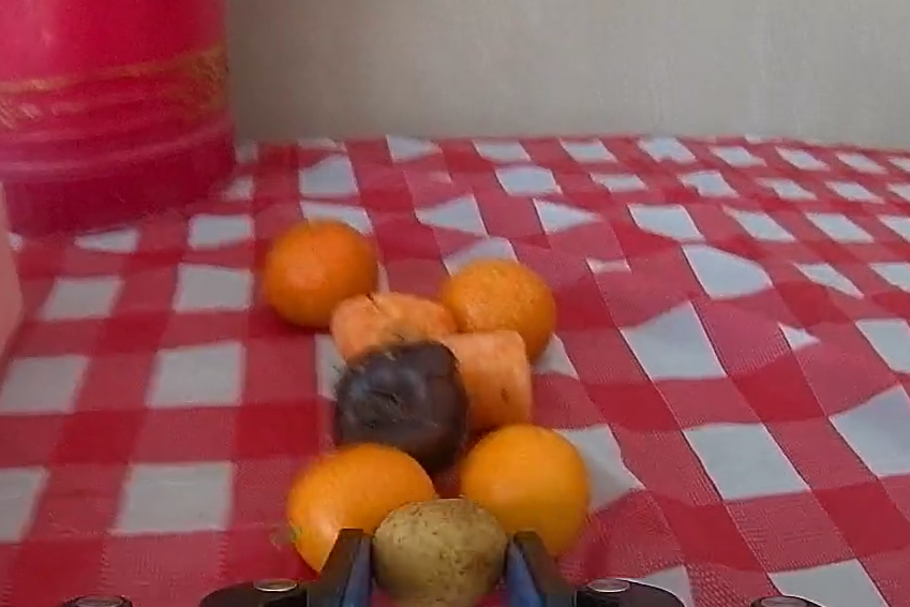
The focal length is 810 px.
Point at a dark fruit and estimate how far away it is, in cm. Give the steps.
Location: (401, 394)
Opposite edges: (339, 379), (468, 418)
Apparent size = sqrt((468 - 339)**2 + (418 - 379)**2) = 135 px
True size ~ 3.6 cm
Depth = focal length * true size / apparent size = 810 * 3.6 / 135 = 21.6 cm
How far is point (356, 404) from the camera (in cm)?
21.2
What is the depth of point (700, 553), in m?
0.192
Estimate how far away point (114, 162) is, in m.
0.346
